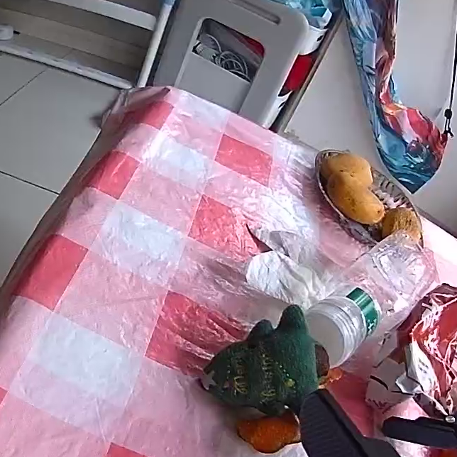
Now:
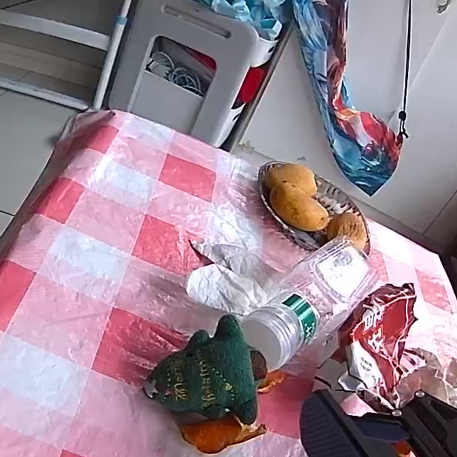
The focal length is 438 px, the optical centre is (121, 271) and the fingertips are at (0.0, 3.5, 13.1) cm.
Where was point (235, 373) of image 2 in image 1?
[299, 368]
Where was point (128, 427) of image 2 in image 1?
[181, 421]
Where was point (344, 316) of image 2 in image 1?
[404, 314]
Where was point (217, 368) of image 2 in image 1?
[280, 362]
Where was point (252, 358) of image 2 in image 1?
[316, 353]
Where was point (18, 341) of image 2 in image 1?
[67, 322]
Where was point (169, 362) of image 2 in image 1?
[230, 352]
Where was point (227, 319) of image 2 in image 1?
[292, 310]
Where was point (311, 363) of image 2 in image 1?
[366, 362]
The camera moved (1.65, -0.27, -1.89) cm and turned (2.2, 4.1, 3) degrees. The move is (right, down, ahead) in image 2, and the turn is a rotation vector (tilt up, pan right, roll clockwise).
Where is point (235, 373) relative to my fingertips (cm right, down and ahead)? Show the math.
Same point in image 1: (299, 368)
Lens distortion: too large to triangulate
Depth by eye ≈ 23.8 cm
Right of the camera ≈ 6.5 cm
Down from the camera ≈ 5.8 cm
From the fingertips = (right, down, depth) - fingertips = (6.5, 5.8, 23.8) - (0.0, 3.5, 13.1) = (6.5, 2.3, 10.7) cm
If I closed now, would that point be between the fingertips? no
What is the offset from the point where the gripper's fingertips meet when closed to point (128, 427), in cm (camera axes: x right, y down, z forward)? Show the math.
Same point in image 1: (181, 421)
Lens distortion: too large to triangulate
Depth by eye ≈ 24.0 cm
Right of the camera ≈ 0.4 cm
Down from the camera ≈ 9.0 cm
From the fingertips = (right, down, depth) - fingertips = (0.4, 9.0, 24.0) - (0.0, 3.5, 13.1) = (0.4, 5.5, 10.9) cm
If I closed now, would that point be between the fingertips? no
